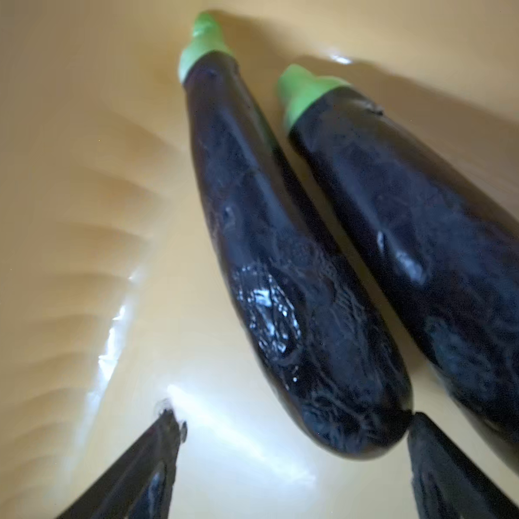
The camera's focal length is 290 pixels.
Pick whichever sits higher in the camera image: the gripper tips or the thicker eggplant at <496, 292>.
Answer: the thicker eggplant at <496, 292>
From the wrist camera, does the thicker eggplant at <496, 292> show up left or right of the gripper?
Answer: right
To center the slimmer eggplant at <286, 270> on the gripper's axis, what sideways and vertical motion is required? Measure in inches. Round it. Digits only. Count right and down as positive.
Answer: [0, -2]
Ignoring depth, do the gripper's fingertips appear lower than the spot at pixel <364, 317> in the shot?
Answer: yes
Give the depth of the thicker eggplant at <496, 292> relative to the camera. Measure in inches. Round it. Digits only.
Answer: 3
